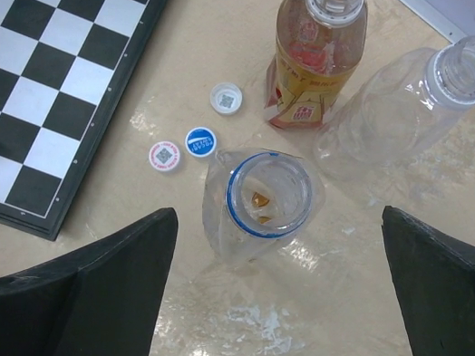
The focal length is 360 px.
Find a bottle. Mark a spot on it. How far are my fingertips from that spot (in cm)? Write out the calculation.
Where the fingertips would meet: at (278, 216), depth ≈ 14.9 cm
Bottle: at (322, 18), depth ≈ 19.5 cm
Forward = object depth - fingertip depth = 19.5 - 14.9 = 4.6 cm
Right of the fingertips ≈ 2.4 cm
Down from the fingertips ≈ -10.3 cm
Distance = √(forward² + right² + down²) = √(4.6² + 2.4² + (-10.3)²) = 11.5 cm
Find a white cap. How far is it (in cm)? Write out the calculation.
Pixel: (225, 94)
Opposite edges: (226, 82), (226, 114)
Size in pixels = 114 - 82 = 32 px
Physical size ≈ 3.1 cm
Depth = focal length · physical size / size in pixels = 360 · 3.1 / 32 = 34.9 cm
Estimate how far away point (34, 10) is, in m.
0.320
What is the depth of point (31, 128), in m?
0.306
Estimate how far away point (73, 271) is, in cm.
8.1
